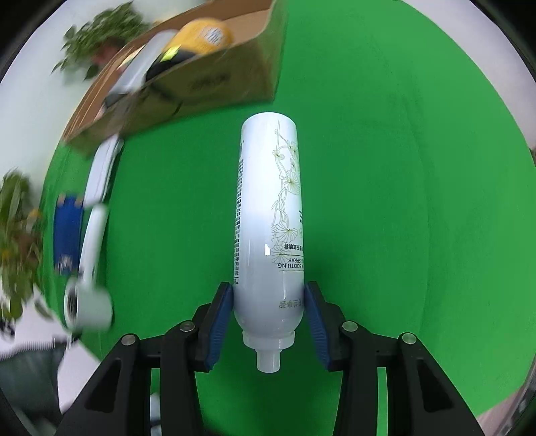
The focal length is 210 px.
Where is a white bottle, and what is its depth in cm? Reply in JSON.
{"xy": [268, 233], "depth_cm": 11.6}
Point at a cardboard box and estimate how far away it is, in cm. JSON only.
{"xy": [241, 73], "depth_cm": 16.4}
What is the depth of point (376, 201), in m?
0.140
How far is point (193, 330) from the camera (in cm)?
7.7
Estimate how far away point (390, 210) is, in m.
0.136
